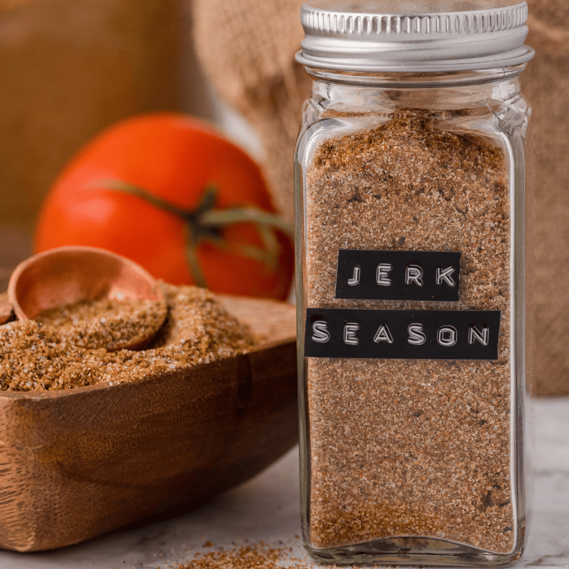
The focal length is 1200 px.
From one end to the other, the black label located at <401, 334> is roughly thirty-five millimetres.
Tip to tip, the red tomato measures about sixty-three millimetres.
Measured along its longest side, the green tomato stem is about fifty-one millimetres.
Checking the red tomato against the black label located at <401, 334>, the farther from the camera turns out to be the red tomato.
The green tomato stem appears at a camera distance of three hundred thirteen millimetres.
